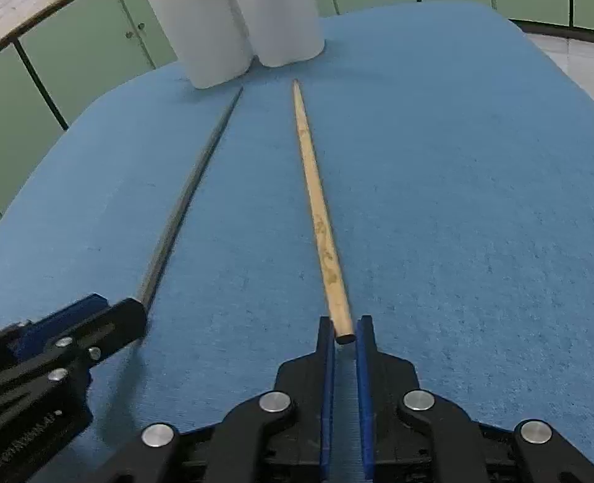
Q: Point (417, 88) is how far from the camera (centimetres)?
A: 23.7 cm.
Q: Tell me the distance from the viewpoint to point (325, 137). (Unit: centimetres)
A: 22.7 cm.
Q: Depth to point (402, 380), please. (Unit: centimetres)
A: 8.8 cm.
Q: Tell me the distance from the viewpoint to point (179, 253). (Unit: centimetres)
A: 20.0 cm.
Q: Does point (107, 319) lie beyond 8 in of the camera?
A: No.
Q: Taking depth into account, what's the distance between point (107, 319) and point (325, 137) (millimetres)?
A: 160 mm.
